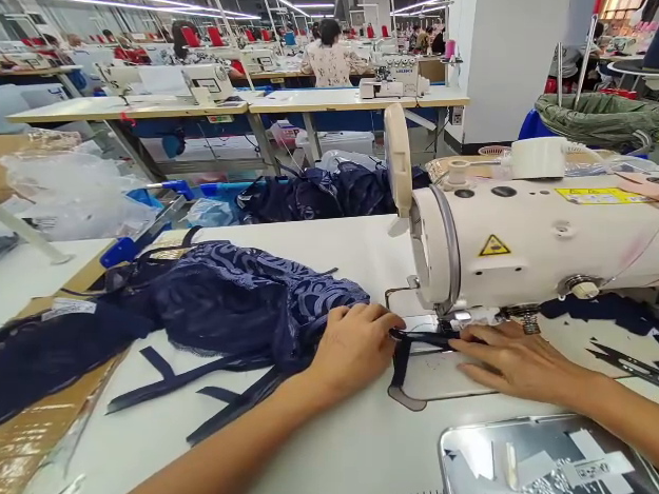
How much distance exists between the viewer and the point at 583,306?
36.7 centimetres

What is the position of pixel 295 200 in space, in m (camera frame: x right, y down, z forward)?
(-0.070, -0.139, 0.771)

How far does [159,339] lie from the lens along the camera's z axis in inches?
17.66

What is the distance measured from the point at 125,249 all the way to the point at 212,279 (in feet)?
1.155

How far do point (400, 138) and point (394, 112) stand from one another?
2.9cm

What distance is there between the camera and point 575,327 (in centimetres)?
34.7

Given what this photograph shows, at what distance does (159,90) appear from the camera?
6.323 ft

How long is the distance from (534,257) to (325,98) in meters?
1.963

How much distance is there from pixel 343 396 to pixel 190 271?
0.996 feet

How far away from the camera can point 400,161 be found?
0.773 ft

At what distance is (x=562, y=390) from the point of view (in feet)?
0.841

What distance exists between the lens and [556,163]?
0.735 feet

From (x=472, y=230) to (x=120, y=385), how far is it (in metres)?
0.423

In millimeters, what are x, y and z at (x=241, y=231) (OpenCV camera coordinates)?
(-150, -37, 648)

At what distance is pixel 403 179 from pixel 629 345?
358 mm

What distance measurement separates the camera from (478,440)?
0.902 feet

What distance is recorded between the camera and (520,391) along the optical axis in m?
0.277

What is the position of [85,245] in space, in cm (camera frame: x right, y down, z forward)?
(-40.8, -0.5, 68.9)
